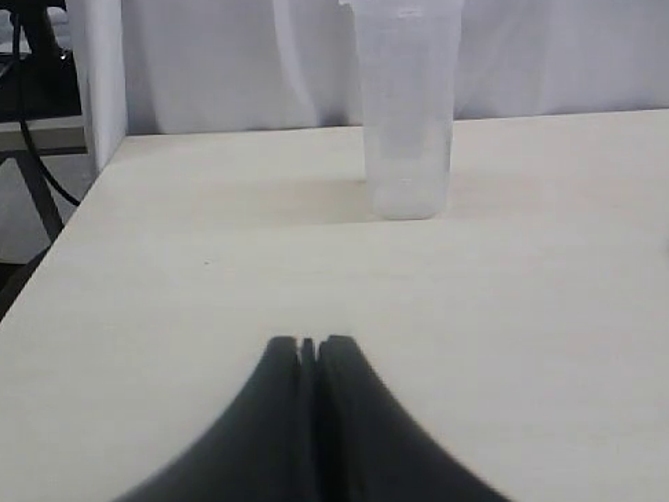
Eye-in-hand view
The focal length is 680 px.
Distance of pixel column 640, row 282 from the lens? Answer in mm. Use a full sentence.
In this image, the depth of pixel column 640, row 282 is roughly 442 mm.
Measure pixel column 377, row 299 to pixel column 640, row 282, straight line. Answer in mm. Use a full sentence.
The straight-line distance between pixel column 377, row 299 and pixel column 640, row 282 is 168 mm.
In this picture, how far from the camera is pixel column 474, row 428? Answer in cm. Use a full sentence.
From the lens, pixel column 474, row 428 is about 35 cm away.
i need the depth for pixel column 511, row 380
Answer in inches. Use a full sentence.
The depth of pixel column 511, row 380 is 15 in.
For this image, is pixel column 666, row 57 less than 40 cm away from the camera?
No.
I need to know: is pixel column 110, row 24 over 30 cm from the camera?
Yes.
